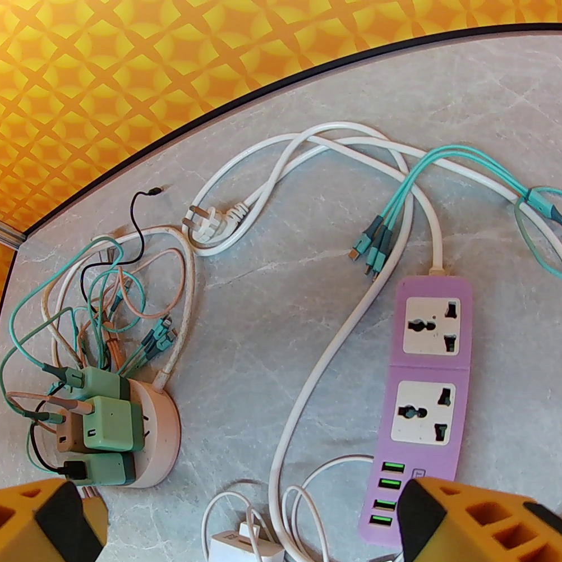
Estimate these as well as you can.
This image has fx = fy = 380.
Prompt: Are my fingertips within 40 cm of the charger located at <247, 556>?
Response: yes

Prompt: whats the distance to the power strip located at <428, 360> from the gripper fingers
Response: approx. 14.4 cm

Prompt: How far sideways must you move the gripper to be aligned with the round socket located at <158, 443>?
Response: 5.9 cm to the left

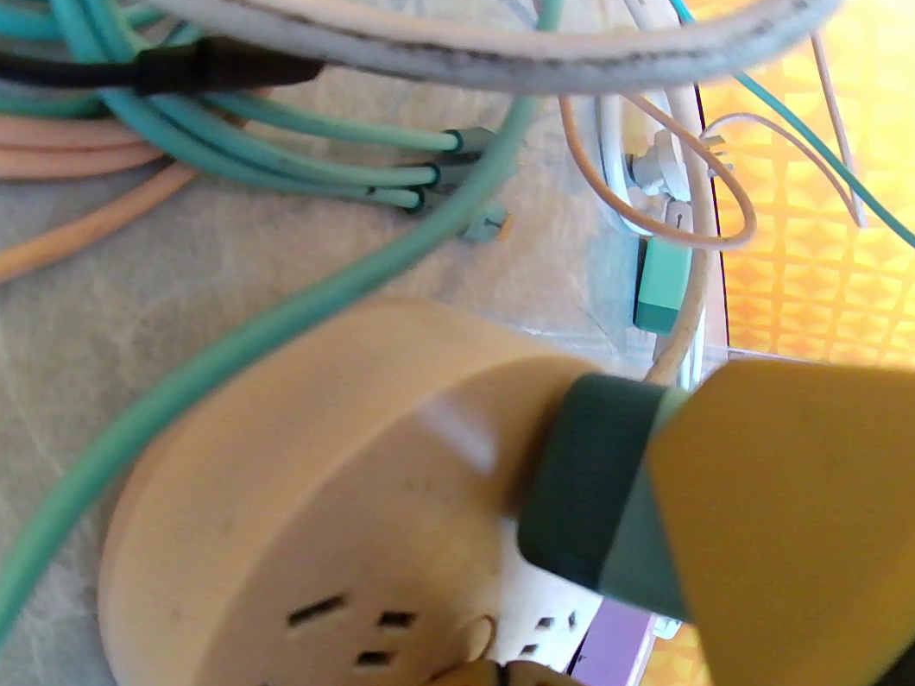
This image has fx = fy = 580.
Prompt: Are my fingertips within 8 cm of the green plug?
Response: yes

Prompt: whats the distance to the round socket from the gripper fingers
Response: approx. 5.4 cm

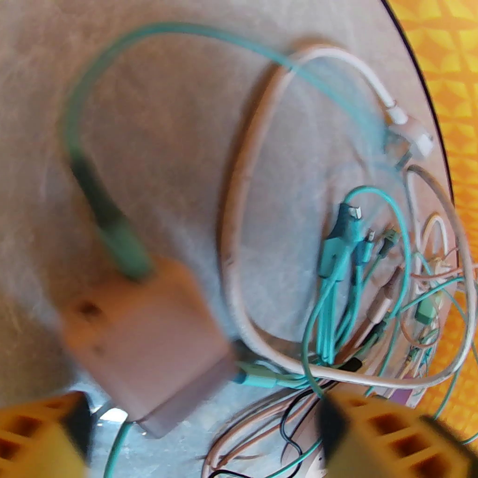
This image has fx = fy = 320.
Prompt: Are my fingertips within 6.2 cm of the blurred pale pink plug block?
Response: yes

